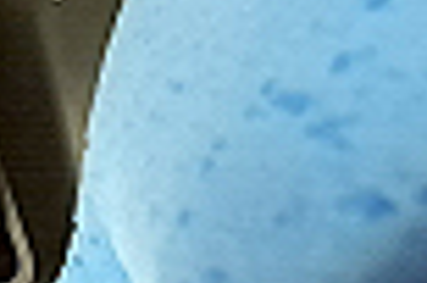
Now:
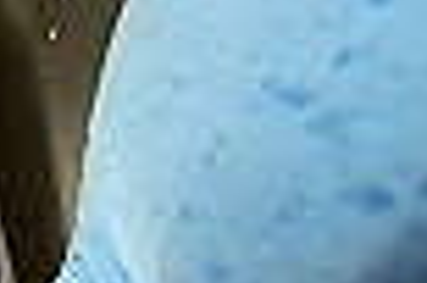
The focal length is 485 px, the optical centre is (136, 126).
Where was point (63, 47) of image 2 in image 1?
[70, 8]
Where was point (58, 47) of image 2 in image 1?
[64, 8]
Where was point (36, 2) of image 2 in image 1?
out of view
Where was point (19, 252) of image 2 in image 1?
[35, 230]
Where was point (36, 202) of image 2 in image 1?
[49, 179]
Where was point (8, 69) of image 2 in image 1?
[9, 38]
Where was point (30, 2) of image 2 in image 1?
out of view
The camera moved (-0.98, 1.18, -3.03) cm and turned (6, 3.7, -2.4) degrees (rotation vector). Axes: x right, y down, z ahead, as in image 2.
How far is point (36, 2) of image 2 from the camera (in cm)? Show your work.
Same point in image 1: out of view, so can't triangulate
Depth by eye ~ 34.1 cm
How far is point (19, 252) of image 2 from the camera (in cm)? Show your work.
Same point in image 1: (35, 230)
Lens distortion: small
Without the rotation = (35, 230) rotated by (-6, -3.7, 2.4) degrees = (-7, 281)
Shift in y = 281 - 252 = 29 px
Pixels from centre = 281 - 126 = 155 px
Depth = (focal length * move down - pixels from centre * move ahead) / shift = (485 * 1.18 - 155 * (-3.03)) / 29 = (572.3 - (-469.65)) / 29 = 1041.95 / 29 = 35.9 cm
